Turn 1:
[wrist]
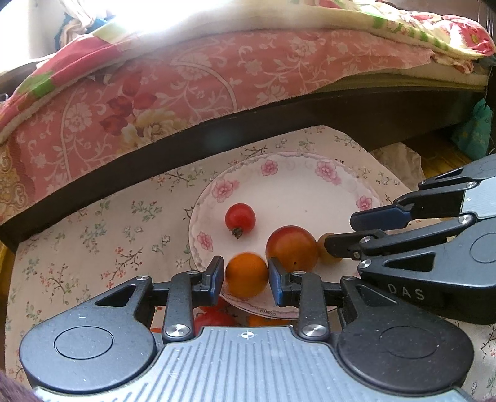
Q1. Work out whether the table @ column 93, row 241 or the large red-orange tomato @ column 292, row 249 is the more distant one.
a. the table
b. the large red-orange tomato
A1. a. the table

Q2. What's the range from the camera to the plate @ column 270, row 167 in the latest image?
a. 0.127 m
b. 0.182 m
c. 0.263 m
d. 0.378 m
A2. c. 0.263 m

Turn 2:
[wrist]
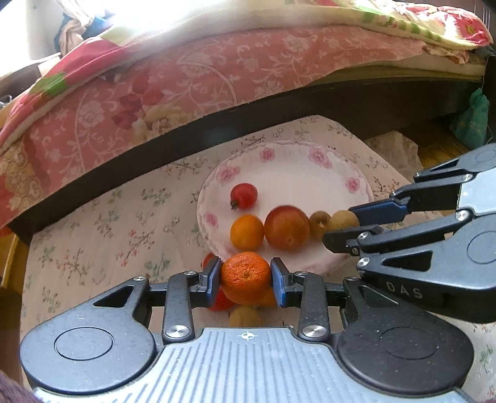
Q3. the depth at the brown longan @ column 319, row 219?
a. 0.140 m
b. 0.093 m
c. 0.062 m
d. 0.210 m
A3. d. 0.210 m

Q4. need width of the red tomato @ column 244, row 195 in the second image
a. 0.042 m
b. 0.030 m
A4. b. 0.030 m

